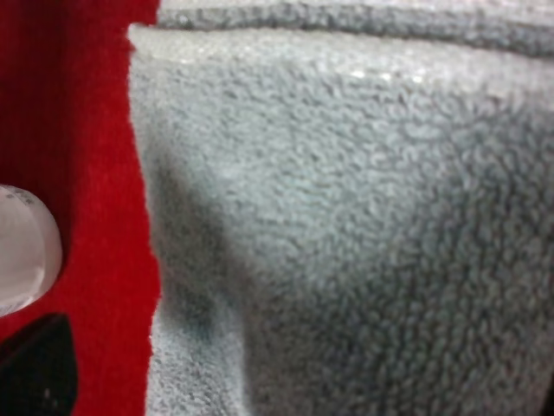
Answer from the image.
The 3D distance between the surface at [74, 75] and the surface at [84, 402] comes to 130 millimetres.
Relative to the camera, the surface at [119, 355] sits at a depth of 209 millimetres.
The distance from the camera to the surface at [74, 75] is 197 millimetres.
In this image, the depth of the surface at [84, 402] is roughly 217 millimetres.
The surface at [15, 212] appears at a camera distance of 187 millimetres.
